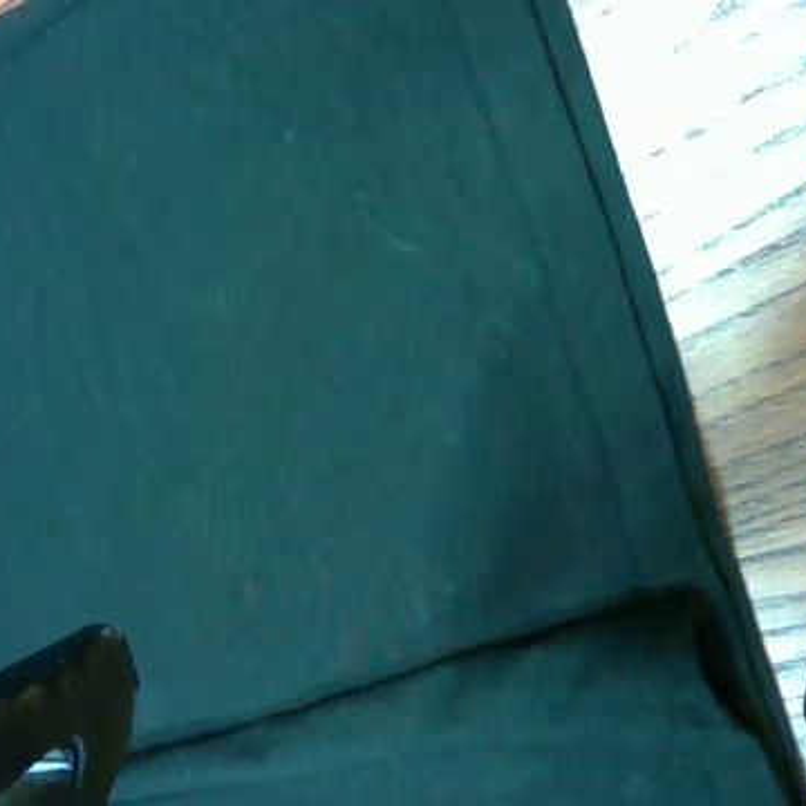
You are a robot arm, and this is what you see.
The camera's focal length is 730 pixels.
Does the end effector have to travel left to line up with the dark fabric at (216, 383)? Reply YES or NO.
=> YES.
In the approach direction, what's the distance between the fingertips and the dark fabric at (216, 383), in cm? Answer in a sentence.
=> The axial distance from the jaws to the dark fabric at (216, 383) is 12.3 centimeters.
